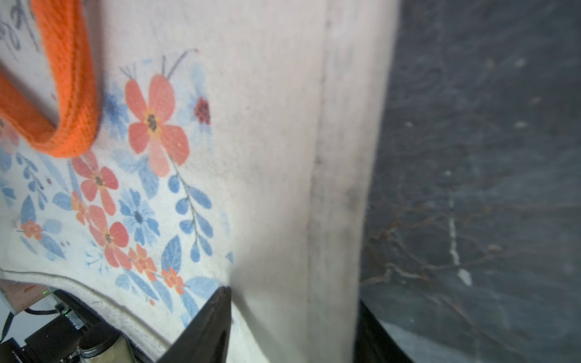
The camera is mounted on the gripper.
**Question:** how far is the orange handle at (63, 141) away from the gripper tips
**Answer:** Looks like 0.13 m.

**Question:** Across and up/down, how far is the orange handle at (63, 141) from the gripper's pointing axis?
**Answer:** Shift 0.11 m left and 0.06 m up.

